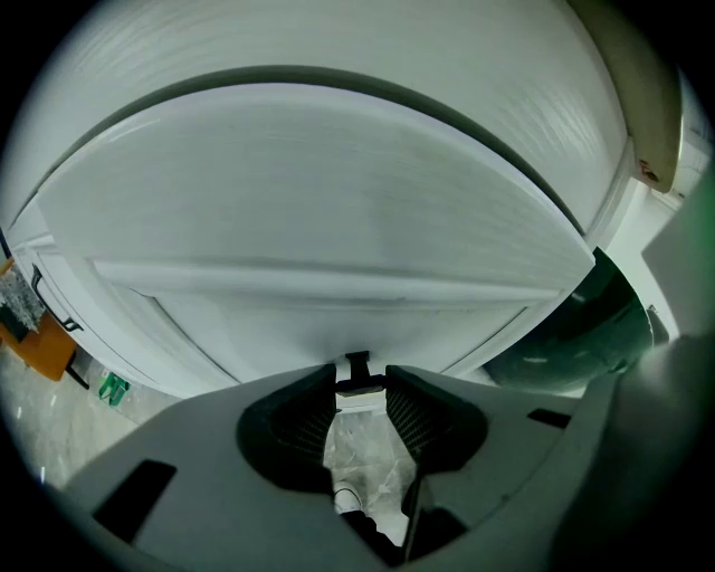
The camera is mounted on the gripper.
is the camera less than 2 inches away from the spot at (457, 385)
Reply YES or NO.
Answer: NO
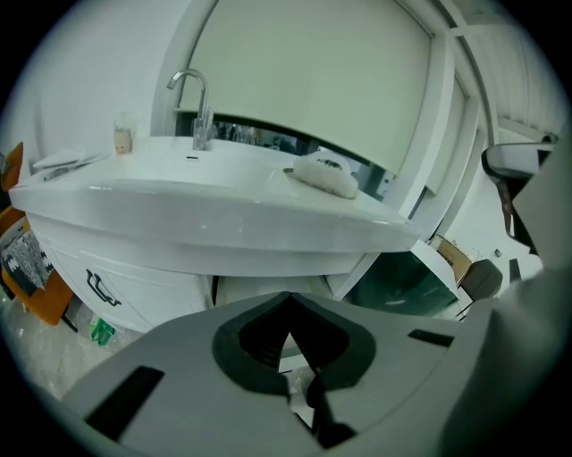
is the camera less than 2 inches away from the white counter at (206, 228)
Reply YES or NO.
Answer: NO
